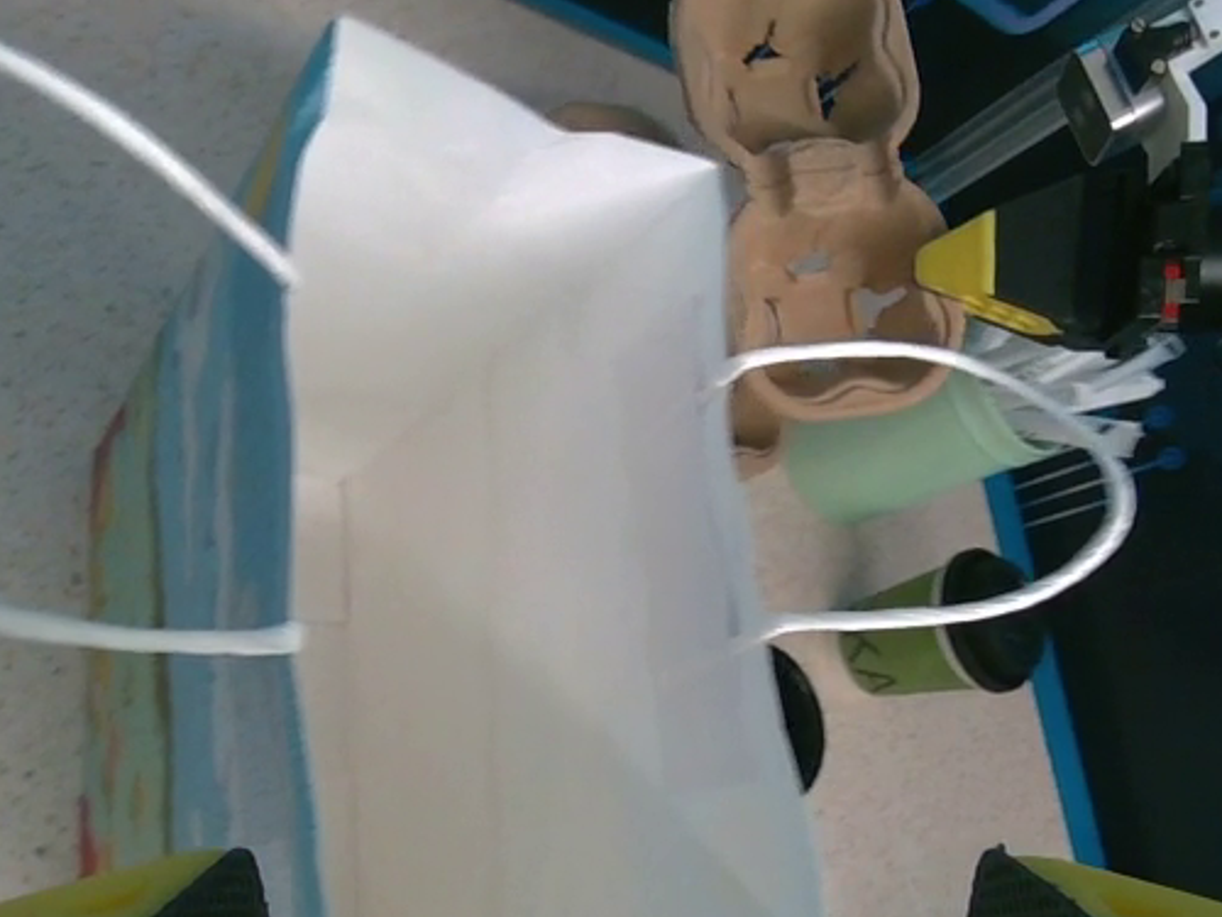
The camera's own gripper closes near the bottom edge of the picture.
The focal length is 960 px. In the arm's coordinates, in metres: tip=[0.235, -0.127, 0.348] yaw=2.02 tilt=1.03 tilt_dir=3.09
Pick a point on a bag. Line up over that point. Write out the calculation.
Bag: at (531, 578)
Where the gripper would land: (323, 906)
Gap right in the picture ≈ 0.096 m
Gap up in the picture ≈ 0.103 m
Picture right, in the arm's axes = (cos(yaw), sin(yaw)) = (cos(2.02), sin(2.02)) = (-0.434, 0.901)
Picture up, in the arm's axes = (-sin(yaw), cos(yaw)) = (-0.901, -0.434)
Move = gap right × picture right + gap up × picture up = 0.096 × (-0.434, 0.901) + 0.103 × (-0.901, -0.434) = (-0.134, 0.042) m
Target = tip + move = (0.235, -0.127) + (-0.134, 0.042) = (0.101, -0.085) m
Distance to move = √((-0.134)² + 0.042²) = 0.140 m
Lined up before the move (within 0.02 m)? 0.140 ≥ 0.02, so no
